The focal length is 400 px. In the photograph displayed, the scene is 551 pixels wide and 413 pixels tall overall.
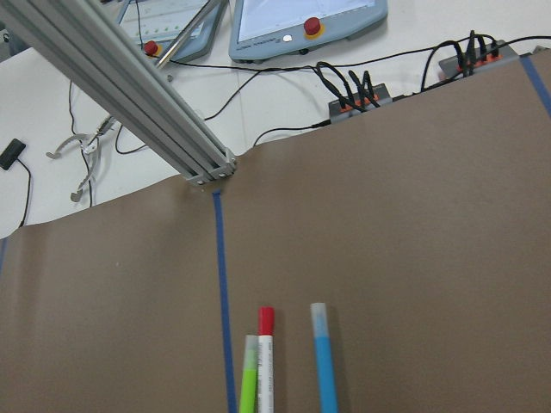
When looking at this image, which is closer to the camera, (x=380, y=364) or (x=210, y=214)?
(x=380, y=364)

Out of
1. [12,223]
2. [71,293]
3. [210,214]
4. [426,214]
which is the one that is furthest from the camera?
[12,223]

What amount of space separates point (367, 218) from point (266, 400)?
195 millimetres

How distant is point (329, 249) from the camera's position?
1.320 feet

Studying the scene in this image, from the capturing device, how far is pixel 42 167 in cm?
81.1

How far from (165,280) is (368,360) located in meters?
0.249

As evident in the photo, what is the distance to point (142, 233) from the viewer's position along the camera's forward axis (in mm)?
511

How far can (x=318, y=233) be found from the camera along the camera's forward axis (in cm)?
41.5

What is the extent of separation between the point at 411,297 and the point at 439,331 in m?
0.036

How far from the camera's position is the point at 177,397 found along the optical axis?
408 mm

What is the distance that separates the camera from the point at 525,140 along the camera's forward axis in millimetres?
371

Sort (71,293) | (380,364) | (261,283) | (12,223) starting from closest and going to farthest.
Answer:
(380,364) → (261,283) → (71,293) → (12,223)

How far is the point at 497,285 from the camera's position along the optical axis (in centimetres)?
33.1

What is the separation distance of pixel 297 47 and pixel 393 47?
158mm

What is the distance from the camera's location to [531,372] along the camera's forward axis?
0.974 feet

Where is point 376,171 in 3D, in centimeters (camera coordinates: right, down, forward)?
(10.6, -3.5, 41.7)

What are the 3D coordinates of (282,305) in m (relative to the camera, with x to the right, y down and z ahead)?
(0.007, 0.101, 0.396)

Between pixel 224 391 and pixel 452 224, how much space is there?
27.2 centimetres

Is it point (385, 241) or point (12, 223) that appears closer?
point (385, 241)

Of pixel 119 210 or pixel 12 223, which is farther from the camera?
pixel 12 223

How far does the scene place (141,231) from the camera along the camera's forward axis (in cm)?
51.2

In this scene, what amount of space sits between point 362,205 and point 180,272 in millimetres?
223

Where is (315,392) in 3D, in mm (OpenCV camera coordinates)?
(35, 165, 348)
